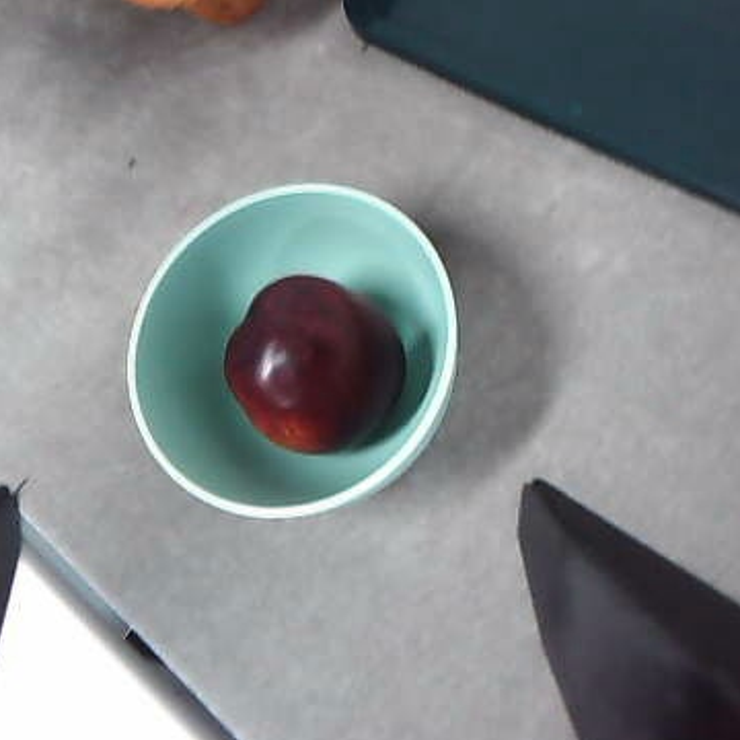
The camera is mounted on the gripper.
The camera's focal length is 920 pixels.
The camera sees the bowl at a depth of three hundred forty-eight millimetres.
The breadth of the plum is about sixty-one millimetres.
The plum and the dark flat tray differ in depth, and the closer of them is the plum.
